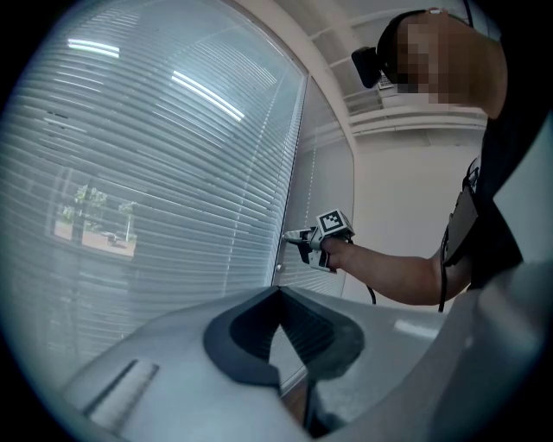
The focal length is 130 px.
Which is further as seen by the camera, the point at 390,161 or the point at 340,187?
the point at 390,161

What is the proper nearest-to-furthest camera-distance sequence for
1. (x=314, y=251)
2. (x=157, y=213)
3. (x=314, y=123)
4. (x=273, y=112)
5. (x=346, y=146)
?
(x=157, y=213) → (x=314, y=251) → (x=273, y=112) → (x=314, y=123) → (x=346, y=146)

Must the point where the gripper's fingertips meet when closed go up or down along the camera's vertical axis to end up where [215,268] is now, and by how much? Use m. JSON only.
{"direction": "down", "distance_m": 0.065}

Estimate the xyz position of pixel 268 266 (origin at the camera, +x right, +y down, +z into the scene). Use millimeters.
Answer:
(-35, 156, 426)

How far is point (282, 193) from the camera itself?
18.99 inches

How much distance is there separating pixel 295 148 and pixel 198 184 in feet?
1.461

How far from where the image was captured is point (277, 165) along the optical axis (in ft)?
1.521

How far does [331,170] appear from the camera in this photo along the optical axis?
33.80 inches

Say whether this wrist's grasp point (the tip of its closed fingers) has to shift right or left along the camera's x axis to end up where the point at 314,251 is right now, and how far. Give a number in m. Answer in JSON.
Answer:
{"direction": "right", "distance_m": 0.086}

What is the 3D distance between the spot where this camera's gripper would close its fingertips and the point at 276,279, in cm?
36.5

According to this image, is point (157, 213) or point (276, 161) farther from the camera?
point (276, 161)

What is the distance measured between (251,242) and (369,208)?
4.749 feet

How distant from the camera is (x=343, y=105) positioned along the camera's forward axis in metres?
1.315

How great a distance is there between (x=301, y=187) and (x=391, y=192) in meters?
1.358

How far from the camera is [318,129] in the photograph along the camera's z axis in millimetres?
733

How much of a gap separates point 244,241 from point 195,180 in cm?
20.1

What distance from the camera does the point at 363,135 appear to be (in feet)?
5.022

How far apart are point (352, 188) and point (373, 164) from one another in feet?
1.681

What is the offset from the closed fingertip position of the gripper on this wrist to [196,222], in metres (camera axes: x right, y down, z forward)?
(-0.191, -0.049, 0.154)

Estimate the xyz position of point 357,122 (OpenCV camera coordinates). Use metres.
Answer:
(1.118, -1.401, 1.424)

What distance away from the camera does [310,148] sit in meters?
0.650

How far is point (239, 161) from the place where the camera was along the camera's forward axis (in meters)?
0.346

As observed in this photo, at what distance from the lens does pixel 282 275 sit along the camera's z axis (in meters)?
0.468

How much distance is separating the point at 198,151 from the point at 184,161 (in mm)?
41

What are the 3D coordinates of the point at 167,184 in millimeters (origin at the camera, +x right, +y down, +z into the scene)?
(-226, -74, 212)

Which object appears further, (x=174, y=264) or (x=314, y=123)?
(x=314, y=123)

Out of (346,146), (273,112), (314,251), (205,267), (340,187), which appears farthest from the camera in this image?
(346,146)
